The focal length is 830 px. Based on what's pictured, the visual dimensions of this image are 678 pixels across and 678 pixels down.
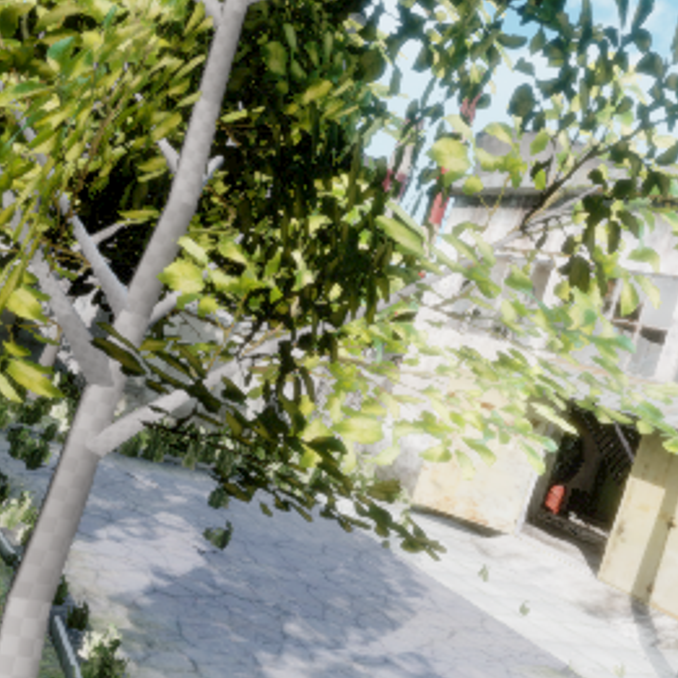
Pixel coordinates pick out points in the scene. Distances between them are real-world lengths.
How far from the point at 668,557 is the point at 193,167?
18.0 m

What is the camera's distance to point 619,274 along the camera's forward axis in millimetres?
3727

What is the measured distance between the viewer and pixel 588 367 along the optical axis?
22067mm

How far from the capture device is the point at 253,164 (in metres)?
5.28

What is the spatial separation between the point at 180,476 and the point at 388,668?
829 centimetres

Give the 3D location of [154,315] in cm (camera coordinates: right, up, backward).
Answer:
(-99, 13, -436)

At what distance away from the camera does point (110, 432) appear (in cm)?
405

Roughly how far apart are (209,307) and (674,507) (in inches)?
704

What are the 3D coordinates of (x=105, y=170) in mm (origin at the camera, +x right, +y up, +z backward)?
(-1122, 807, -3862)

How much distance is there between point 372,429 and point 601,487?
32774 mm

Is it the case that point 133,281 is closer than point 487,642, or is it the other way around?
point 133,281

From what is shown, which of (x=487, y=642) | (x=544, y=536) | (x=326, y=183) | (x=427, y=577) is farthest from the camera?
(x=544, y=536)

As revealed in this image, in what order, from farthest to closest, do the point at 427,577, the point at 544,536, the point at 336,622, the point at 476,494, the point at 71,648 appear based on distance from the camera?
the point at 544,536
the point at 476,494
the point at 427,577
the point at 336,622
the point at 71,648

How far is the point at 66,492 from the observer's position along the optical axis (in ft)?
13.4

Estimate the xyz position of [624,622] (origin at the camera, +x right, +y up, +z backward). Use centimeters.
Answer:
(599, -598, -1827)

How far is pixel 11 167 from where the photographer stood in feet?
9.32

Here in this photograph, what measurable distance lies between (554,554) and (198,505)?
1043 centimetres

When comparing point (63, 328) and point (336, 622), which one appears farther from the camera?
point (336, 622)

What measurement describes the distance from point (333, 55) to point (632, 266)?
17.8m

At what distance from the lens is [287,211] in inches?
134

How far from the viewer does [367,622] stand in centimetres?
1270

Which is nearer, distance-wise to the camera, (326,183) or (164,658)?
(326,183)

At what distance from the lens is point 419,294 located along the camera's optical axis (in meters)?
39.0
